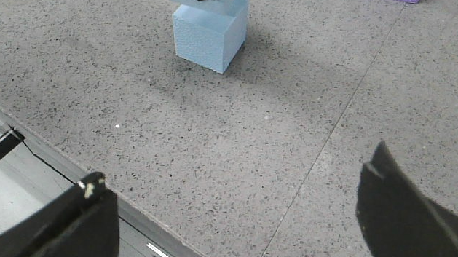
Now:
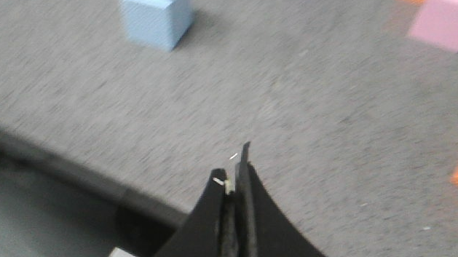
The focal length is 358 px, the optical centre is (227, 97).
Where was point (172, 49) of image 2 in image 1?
[223, 74]
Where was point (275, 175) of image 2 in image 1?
[329, 250]
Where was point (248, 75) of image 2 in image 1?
[304, 115]
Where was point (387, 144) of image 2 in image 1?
hidden
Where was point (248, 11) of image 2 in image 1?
[309, 31]
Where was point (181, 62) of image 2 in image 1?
[231, 91]
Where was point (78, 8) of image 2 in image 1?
[127, 10]
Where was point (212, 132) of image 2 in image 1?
[260, 186]
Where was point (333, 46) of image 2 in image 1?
[402, 88]
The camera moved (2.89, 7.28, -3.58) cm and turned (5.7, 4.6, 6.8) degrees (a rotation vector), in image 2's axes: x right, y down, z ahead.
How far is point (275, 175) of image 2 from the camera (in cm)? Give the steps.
Same point in image 1: (329, 250)
Lens distortion: small
Without the rotation = (329, 250) rotated by (-5.7, -4.6, -6.8) degrees = (322, 278)
Disparity in y = 278 - 175 = 103 px
Pixels from centre = 278 - 97 = 181 px
Depth = (focal length * move down - pixels from centre * move ahead) / disparity = (358 * 7.28 - 181 * (-3.58)) / 103 = (2606.24 - (-647.98)) / 103 = 3254.22 / 103 = 31.6 cm
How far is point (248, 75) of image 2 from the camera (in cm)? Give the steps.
Same point in image 1: (304, 115)
Lens distortion: small
Without the rotation = (304, 115) rotated by (-5.7, -4.6, -6.8) degrees = (279, 143)
Disparity in y = 143 - 75 = 68 px
Pixels from centre = 143 - 97 = 46 px
Depth = (focal length * move down - pixels from centre * move ahead) / disparity = (358 * 7.28 - 46 * (-3.58)) / 68 = (2606.24 - (-164.68)) / 68 = 2770.92 / 68 = 40.7 cm
